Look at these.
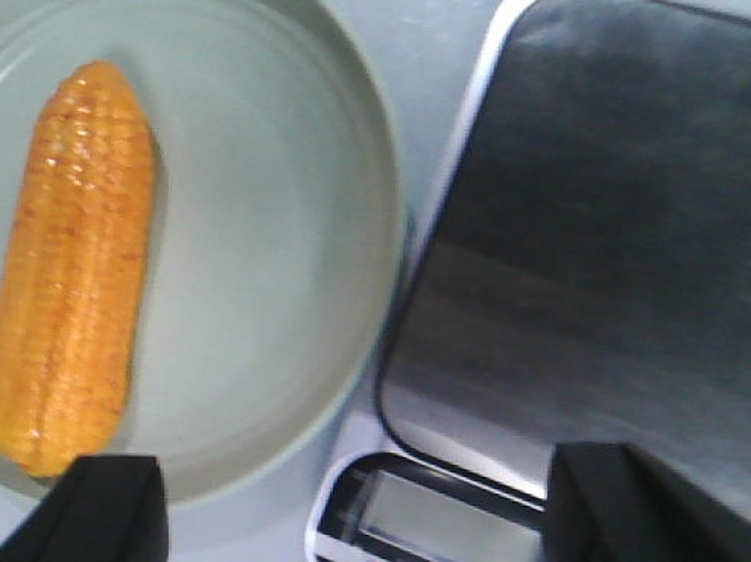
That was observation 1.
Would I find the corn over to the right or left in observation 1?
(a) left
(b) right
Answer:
(a)
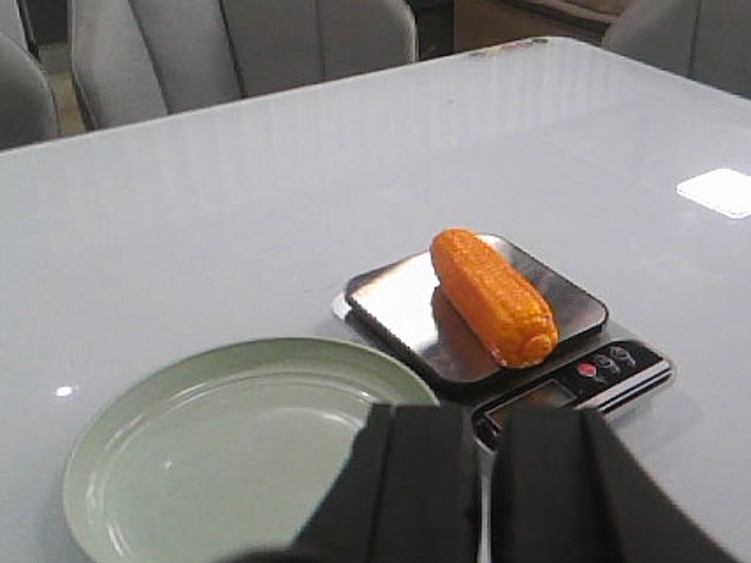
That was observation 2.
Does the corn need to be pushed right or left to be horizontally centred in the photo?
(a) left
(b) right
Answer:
(a)
